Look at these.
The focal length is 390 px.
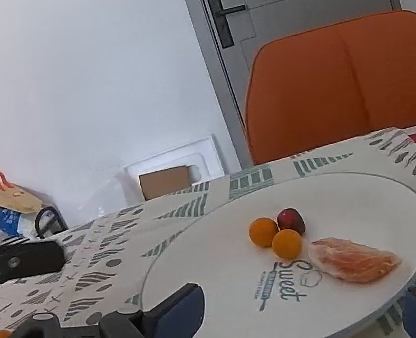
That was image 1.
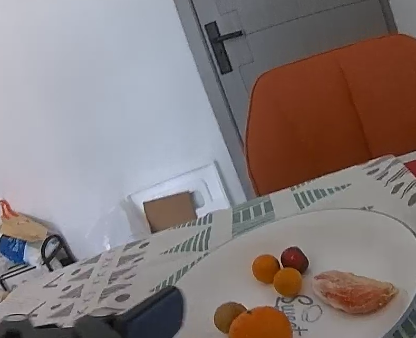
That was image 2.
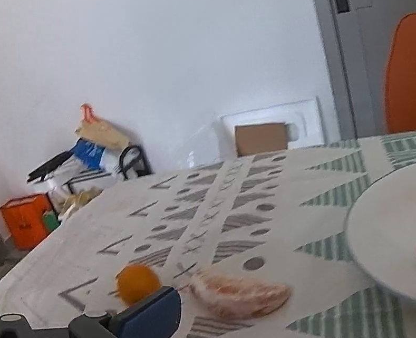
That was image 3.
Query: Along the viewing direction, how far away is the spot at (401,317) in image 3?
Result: About 0.20 metres.
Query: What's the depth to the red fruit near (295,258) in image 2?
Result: About 0.31 metres.
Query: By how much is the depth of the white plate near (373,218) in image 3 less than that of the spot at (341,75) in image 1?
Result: 0.46 metres.
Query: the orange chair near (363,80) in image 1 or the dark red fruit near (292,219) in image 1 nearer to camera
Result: The dark red fruit.
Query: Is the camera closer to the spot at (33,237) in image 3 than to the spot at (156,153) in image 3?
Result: No.
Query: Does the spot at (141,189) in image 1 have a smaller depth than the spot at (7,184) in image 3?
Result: Yes.
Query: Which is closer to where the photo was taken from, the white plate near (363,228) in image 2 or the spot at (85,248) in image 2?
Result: The white plate near (363,228) in image 2.
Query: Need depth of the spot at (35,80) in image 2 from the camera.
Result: About 1.78 metres.
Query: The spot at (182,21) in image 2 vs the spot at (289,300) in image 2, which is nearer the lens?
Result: The spot at (289,300) in image 2.
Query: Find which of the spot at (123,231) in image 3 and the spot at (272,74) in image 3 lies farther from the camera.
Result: The spot at (272,74) in image 3.
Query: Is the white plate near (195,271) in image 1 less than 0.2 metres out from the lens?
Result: No.
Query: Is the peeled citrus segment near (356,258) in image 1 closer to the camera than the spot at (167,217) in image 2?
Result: Yes.
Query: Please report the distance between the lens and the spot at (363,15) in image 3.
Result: About 1.45 metres.
